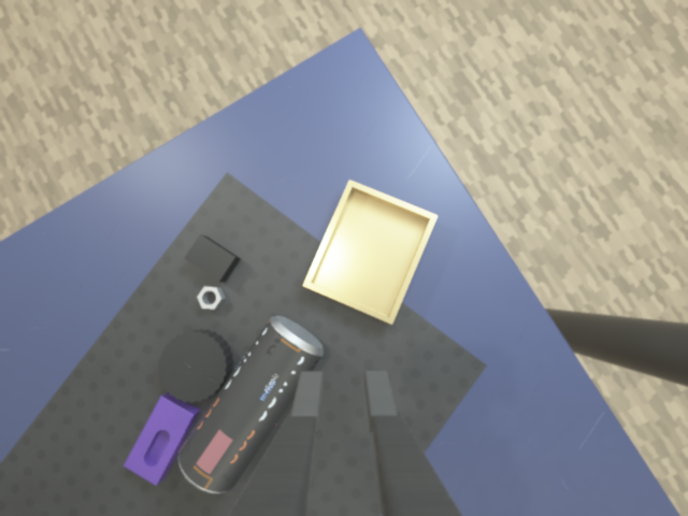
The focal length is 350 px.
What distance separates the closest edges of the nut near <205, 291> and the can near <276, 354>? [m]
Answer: 0.051
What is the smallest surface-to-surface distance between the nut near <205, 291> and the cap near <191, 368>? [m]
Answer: 0.020
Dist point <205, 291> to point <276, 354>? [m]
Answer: 0.099
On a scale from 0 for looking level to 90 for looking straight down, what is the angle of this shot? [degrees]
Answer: 84
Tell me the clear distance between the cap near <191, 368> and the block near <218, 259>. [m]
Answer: 0.046
